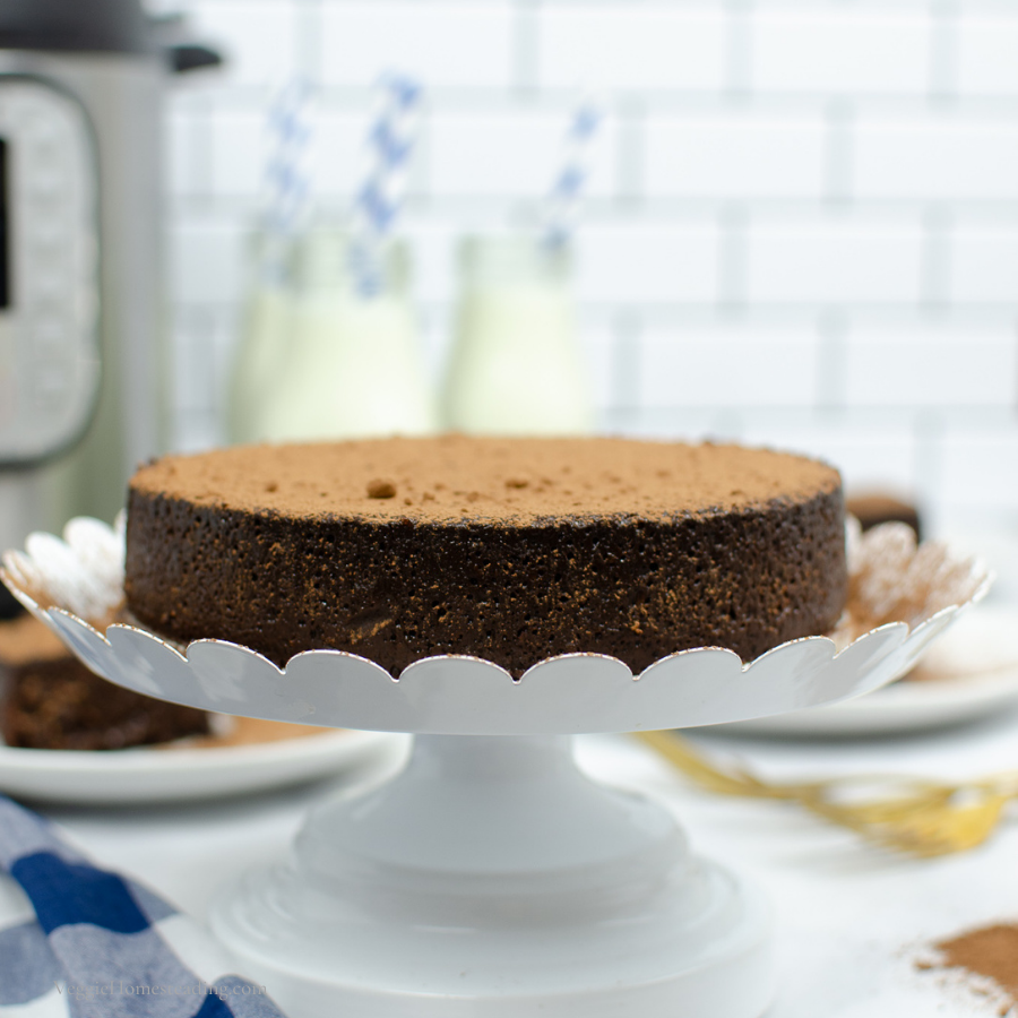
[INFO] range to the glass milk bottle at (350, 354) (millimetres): 818
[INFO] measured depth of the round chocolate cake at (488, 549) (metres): 0.503
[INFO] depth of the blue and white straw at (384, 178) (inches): 30.7
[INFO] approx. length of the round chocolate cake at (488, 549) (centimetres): 18.3
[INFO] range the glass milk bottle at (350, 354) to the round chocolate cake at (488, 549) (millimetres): 329
